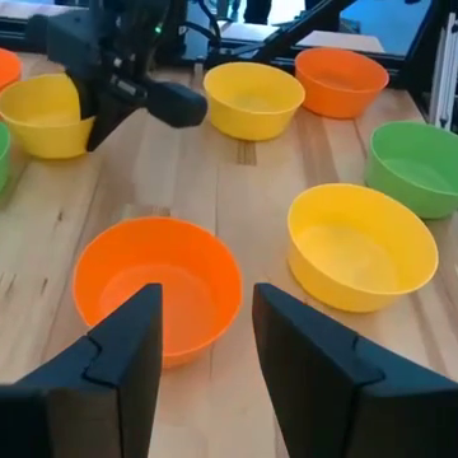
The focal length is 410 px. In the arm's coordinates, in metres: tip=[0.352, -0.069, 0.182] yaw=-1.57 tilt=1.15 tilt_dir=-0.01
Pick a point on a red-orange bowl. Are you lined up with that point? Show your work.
Red-orange bowl: pixel (194, 283)
Spot straight below the gripper: below the picture
Gap right in the picture ≈ 0.011 m
Gap up in the picture ≈ 0.156 m
Picture right, in the arm's axes = (cos(yaw), sin(yaw)) = (cos(-1.57), sin(-1.57)) = (0.001, -1.000)
Picture up, in the arm's axes = (-sin(yaw), cos(yaw)) = (1.000, 0.001)
Move = gap right × picture right + gap up × picture up = 0.011 × (0.001, -1.000) + 0.156 × (1.000, 0.001) = (0.156, -0.011) m
Goal = tip + move = (0.352, -0.069) + (0.156, -0.011) = (0.508, -0.080) m
Distance to move = √(0.156² + (-0.011)²) = 0.156 m
Lined up (within 0.02 m)? 0.156 ≥ 0.02, so no
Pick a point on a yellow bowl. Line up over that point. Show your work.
Yellow bowl: pixel (46, 115)
Spot straight below the gripper: below the picture
Gap right in the picture ≈ -0.158 m
Gap up in the picture ≈ 0.384 m
Picture right, in the arm's axes = (cos(yaw), sin(yaw)) = (cos(-1.57), sin(-1.57)) = (0.001, -1.000)
Picture up, in the arm's axes = (-sin(yaw), cos(yaw)) = (1.000, 0.001)
Move = gap right × picture right + gap up × picture up = -0.158 × (0.001, -1.000) + 0.384 × (1.000, 0.001) = (0.384, 0.158) m
Goal = tip + move = (0.352, -0.069) + (0.384, 0.158) = (0.736, 0.089) m
Distance to move = √(0.384² + 0.158²) = 0.415 m
Lined up before the move (within 0.02 m)? 0.415 ≥ 0.02, so no
